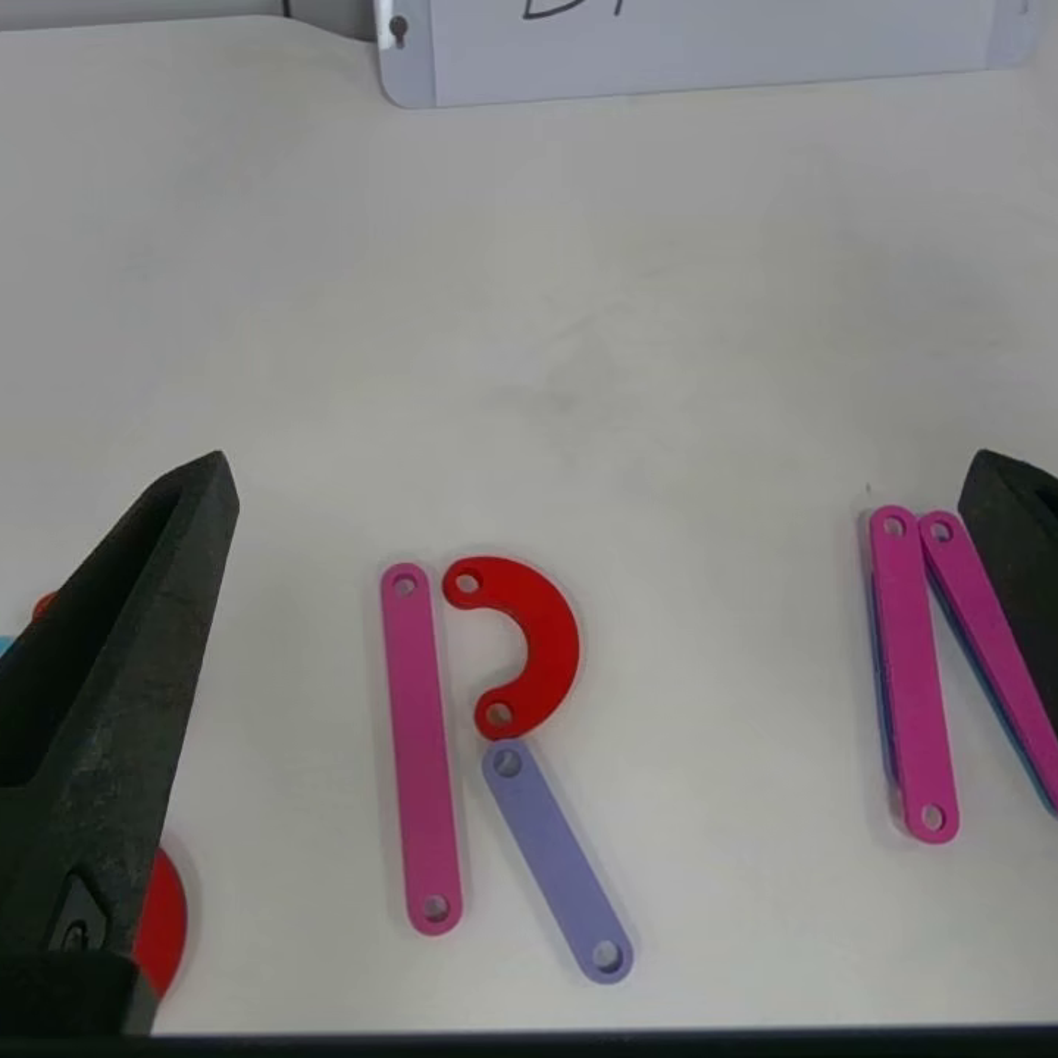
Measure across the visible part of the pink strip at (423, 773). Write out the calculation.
True size ~ 12.9 cm
Opposite edges: (406, 563), (436, 933)
Size in the image = sqrt((436 - 406)**2 + (933 - 563)**2) = 371 px
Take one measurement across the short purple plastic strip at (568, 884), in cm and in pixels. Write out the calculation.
True size ~ 8.8 cm
Opposite edges: (496, 742), (617, 980)
Size in the image = sqrt((617 - 496)**2 + (980 - 742)**2) = 267 px
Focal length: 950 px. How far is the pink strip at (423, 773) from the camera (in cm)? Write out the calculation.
Distance = focal length * true size / size in the image = 950 * 12.9 / 371 = 33.0 cm
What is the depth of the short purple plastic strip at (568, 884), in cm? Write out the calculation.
Distance = focal length * true size / size in the image = 950 * 8.8 / 267 = 31.3 cm
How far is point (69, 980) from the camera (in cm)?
6.0
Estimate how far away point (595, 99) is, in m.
0.47
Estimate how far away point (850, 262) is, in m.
0.45
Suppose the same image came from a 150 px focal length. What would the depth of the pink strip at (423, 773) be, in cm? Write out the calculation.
Distance = focal length * true size / size in the image = 150 * 12.9 / 371 = 5.2 cm
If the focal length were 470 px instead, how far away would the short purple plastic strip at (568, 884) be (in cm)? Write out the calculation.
Distance = focal length * true size / size in the image = 470 * 8.8 / 267 = 15.5 cm
